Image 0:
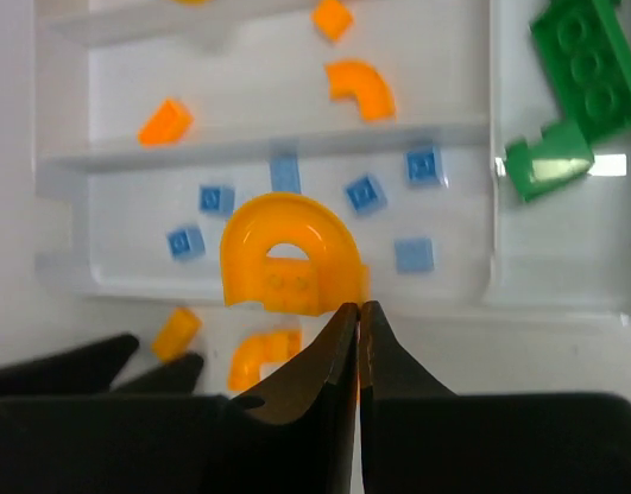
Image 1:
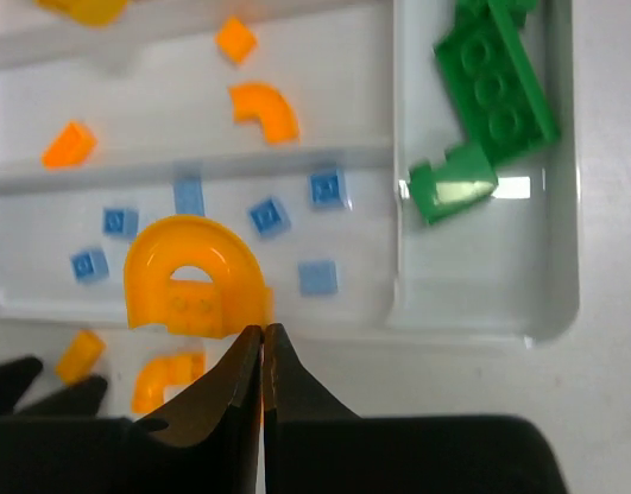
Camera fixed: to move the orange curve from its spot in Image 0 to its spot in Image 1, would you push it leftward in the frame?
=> yes
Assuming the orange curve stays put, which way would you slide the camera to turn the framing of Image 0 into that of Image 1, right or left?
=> right
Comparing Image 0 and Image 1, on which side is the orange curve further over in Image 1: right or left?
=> left
